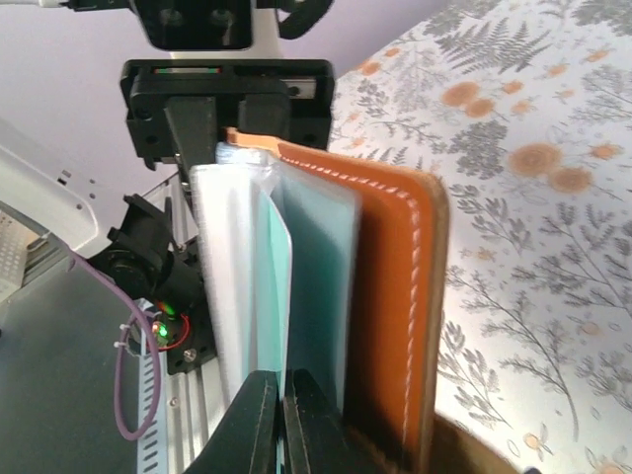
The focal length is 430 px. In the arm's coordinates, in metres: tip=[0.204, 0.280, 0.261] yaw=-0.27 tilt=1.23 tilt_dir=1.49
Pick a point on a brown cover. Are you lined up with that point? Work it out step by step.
Brown cover: at (405, 222)
Going straight down, the gripper lands: below the picture
Gap right in the picture ≈ 0.038 m
Gap up in the picture ≈ 0.009 m
Picture right, in the arm's axes = (cos(yaw), sin(yaw)) = (cos(-0.27), sin(-0.27)) = (0.964, -0.267)
Picture up, in the arm's axes = (-sin(yaw), cos(yaw)) = (0.267, 0.964)
Move = gap right · picture right + gap up · picture up = 0.038 · (0.964, -0.267) + 0.009 · (0.267, 0.964) = (0.039, -0.001) m
New position = tip + move = (0.204, 0.280) + (0.039, -0.001) = (0.243, 0.279) m
Length of the move = √(0.039² + (-0.001)²) = 0.039 m
Lined up (within 0.02 m)? 0.039 ≥ 0.02, so no
